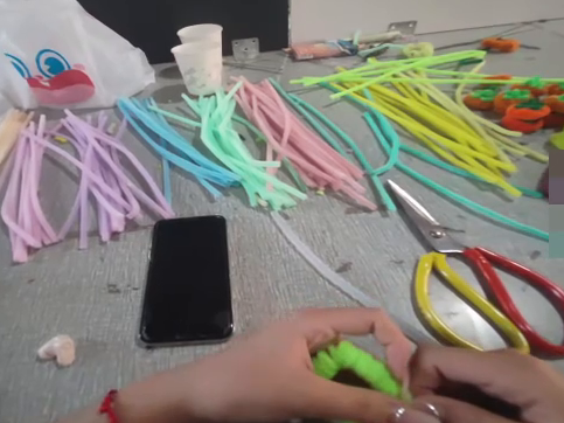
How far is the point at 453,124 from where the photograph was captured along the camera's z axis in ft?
1.448

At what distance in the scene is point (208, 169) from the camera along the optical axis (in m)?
0.399

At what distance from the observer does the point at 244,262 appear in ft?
1.065

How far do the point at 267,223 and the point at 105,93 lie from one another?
0.395 metres

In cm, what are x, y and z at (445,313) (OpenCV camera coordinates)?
(11.3, 9.4, 29.2)

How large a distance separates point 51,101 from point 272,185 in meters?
0.424

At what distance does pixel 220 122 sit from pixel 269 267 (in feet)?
0.819

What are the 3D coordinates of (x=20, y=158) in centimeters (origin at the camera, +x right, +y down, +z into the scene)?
(-34.1, -8.9, 42.8)

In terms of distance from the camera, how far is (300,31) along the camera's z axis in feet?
2.123

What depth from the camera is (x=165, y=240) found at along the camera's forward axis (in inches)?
12.96

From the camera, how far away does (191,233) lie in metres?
0.333

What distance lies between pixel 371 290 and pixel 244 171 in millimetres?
187

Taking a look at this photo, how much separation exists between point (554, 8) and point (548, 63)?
0.272 m

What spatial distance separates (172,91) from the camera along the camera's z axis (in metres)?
0.570

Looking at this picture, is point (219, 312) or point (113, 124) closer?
point (219, 312)

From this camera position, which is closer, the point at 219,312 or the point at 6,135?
the point at 219,312

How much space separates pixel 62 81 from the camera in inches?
18.86

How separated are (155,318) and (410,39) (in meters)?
0.733

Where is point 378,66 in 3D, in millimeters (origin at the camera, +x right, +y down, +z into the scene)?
(148, -300, 577)

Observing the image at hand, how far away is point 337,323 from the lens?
8.67 inches
